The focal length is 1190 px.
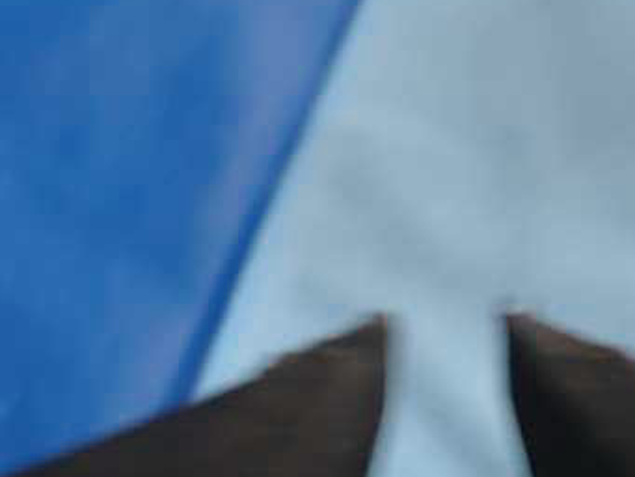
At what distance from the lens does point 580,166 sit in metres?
0.39

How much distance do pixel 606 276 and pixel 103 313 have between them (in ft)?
0.50

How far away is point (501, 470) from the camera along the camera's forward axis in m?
0.32

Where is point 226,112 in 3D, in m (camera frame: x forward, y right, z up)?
(0.406, -0.031, 0.042)

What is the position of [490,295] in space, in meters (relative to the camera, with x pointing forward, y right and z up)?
(0.357, 0.053, -0.017)

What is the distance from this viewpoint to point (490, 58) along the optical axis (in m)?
0.42

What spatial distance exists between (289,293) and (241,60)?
102mm

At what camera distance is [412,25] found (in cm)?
43.2

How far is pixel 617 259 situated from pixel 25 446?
183 mm

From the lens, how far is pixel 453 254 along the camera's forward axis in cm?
36.7

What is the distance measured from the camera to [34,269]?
1.194 feet

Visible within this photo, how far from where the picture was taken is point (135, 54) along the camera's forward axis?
0.42m

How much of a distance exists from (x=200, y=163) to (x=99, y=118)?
3.9 cm

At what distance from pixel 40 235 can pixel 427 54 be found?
0.489 feet

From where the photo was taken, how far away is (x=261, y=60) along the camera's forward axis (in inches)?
16.61

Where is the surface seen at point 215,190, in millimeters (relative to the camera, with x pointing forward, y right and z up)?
(384, -33, 15)

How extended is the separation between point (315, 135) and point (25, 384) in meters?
0.13

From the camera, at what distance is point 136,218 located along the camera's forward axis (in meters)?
0.38
